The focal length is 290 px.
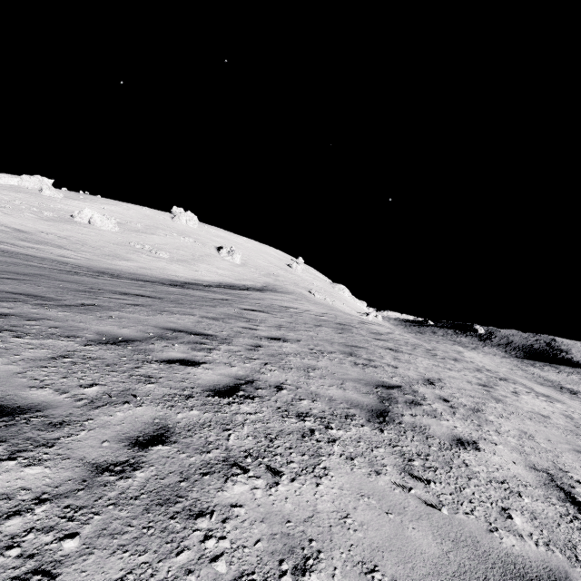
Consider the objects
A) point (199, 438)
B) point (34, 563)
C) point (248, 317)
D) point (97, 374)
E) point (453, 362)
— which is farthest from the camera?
point (453, 362)

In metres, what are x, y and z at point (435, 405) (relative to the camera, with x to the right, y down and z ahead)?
(2.70, 2.14, 5.41)

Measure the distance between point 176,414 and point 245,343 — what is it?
362cm

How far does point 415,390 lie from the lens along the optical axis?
6070mm

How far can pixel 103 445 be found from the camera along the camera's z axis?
2.17 meters

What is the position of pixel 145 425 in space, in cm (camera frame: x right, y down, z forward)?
(-127, 118, 254)

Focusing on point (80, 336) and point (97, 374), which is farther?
point (80, 336)

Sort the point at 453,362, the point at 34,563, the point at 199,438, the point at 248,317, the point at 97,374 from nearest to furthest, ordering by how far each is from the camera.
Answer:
the point at 34,563 → the point at 199,438 → the point at 97,374 → the point at 248,317 → the point at 453,362

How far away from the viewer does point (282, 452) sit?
2650mm

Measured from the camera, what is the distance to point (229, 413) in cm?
312

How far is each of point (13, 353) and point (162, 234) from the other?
63591 millimetres

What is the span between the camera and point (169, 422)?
267cm

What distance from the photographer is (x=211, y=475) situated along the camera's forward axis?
2.14 metres

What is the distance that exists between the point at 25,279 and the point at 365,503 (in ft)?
37.8

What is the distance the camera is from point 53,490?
1692mm

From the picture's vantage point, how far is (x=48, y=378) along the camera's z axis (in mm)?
2928

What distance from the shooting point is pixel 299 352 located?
6875mm

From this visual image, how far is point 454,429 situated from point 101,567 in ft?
15.0

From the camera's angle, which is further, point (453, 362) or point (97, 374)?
point (453, 362)

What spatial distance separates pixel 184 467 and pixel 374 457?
1883 mm

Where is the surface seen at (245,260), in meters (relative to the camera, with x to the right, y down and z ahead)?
(-10.87, -7.35, 70.25)

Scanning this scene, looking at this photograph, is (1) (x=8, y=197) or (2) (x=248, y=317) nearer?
(2) (x=248, y=317)

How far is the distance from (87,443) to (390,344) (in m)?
12.7
